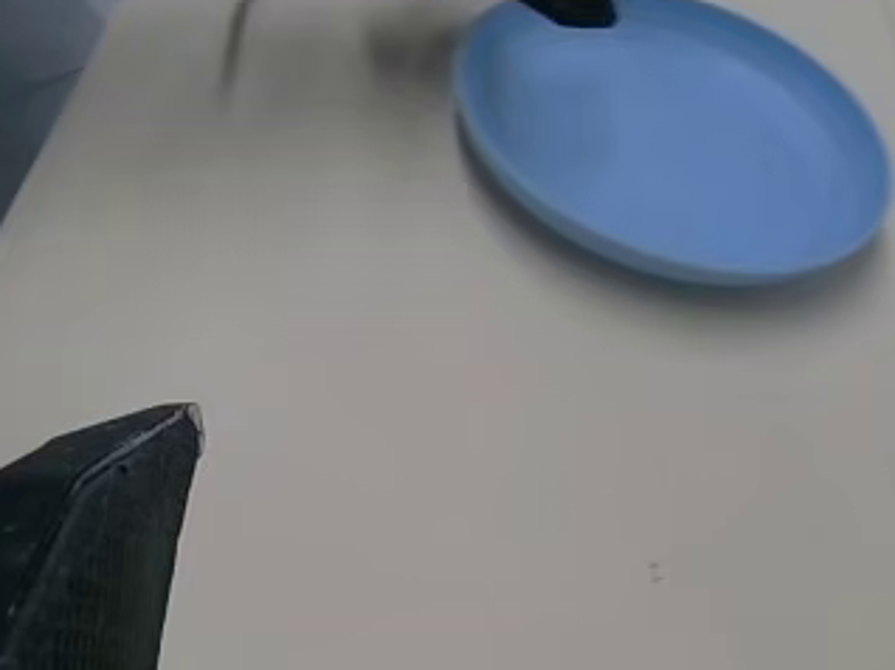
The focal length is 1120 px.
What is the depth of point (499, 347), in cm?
38.0
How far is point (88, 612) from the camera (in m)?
0.07
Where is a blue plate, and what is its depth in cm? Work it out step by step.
Pixel: (676, 142)
Edges: (458, 66), (885, 208)
Span in the image = √((885 - 458)² + (208 - 66)²) = 450 px
Actual span ≈ 18.1 cm
Distance = focal length · actual span / span in the image = 1120 · 18.1 / 450 = 45.0 cm
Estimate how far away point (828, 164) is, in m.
0.48
